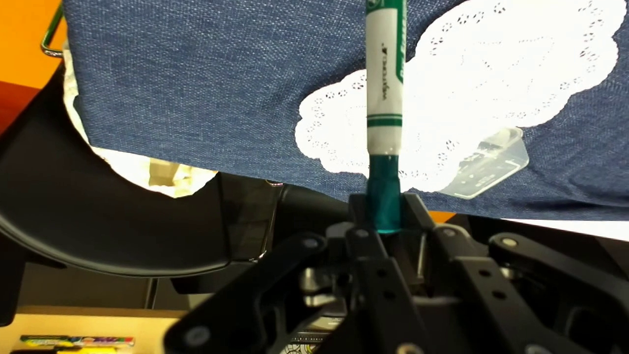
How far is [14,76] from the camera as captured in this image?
1383mm

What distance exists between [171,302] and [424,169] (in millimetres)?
1793

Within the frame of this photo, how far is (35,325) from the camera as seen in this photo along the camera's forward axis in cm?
132.5

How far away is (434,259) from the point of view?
0.411 ft

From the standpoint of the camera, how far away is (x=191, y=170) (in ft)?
2.555

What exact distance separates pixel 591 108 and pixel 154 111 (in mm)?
588

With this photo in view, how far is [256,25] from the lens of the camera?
1.204 ft

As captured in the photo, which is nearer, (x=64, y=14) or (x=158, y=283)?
(x=64, y=14)

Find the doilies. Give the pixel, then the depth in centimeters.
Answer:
[516,64], 42.3 centimeters

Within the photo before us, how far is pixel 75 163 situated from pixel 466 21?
27.00 inches

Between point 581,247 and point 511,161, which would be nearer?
point 511,161

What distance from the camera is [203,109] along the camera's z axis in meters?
0.462

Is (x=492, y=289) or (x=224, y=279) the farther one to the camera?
(x=224, y=279)

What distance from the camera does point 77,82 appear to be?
0.420 m

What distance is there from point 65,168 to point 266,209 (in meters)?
1.525

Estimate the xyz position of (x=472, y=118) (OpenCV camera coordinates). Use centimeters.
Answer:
(21.5, -8.2, 49.8)

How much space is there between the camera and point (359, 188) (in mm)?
636

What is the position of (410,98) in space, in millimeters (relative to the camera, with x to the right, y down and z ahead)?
(117, -100, 454)
